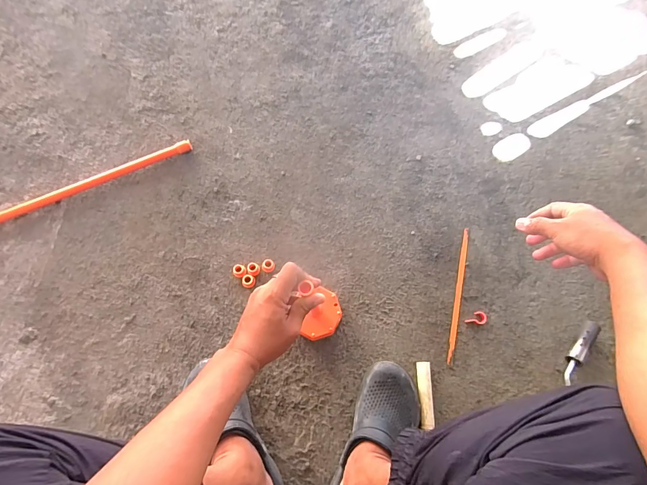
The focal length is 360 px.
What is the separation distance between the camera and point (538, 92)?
3.055ft

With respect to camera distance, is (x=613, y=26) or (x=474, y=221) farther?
(x=613, y=26)

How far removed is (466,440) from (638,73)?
1.123m

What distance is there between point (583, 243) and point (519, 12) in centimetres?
93.9

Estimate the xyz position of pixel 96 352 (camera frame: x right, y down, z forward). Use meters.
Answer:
(-0.453, 0.219, 0.714)

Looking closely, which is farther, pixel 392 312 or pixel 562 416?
pixel 392 312

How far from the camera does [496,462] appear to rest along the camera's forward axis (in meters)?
0.323

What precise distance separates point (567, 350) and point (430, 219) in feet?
1.256

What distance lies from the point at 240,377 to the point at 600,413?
0.332 m

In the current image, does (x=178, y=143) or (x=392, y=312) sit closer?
(x=392, y=312)

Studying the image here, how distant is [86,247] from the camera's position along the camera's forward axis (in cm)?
77.6

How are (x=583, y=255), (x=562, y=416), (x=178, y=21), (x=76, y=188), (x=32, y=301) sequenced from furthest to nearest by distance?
(x=178, y=21) → (x=76, y=188) → (x=32, y=301) → (x=583, y=255) → (x=562, y=416)

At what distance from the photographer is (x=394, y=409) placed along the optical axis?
0.647 m

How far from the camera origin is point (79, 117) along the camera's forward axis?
0.877 meters

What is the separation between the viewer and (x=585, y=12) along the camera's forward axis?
1042mm

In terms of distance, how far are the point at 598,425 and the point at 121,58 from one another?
117.1cm

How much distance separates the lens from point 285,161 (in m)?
0.859

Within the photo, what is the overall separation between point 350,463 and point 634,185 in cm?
91.4

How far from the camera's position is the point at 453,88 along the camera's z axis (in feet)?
3.065

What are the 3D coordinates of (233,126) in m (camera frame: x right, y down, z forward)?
(-0.224, -0.287, 0.884)

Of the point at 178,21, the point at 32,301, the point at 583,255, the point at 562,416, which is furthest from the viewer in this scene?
the point at 178,21

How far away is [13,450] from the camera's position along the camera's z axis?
29.3 centimetres

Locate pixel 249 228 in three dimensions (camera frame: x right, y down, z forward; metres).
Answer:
(-0.166, -0.031, 0.804)
